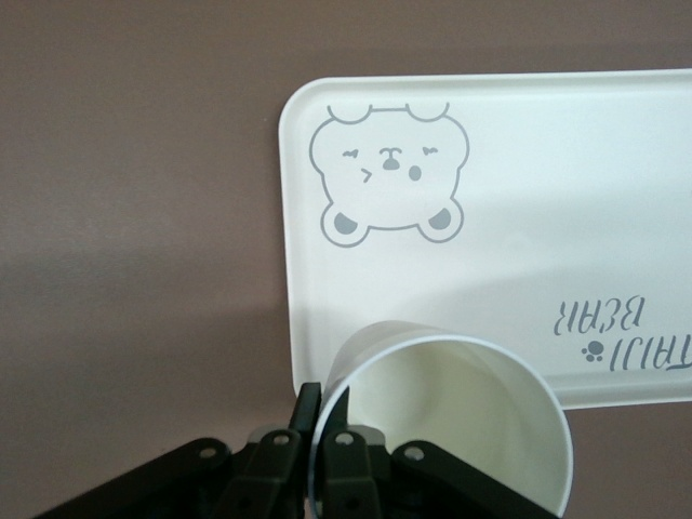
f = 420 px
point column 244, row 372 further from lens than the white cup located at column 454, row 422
yes
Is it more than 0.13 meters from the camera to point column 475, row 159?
yes
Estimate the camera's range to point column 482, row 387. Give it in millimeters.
~190 millimeters
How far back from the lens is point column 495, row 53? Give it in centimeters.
~26.9 centimeters
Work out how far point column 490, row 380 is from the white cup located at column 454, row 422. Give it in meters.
~0.029 meters
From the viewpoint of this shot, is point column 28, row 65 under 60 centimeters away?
yes
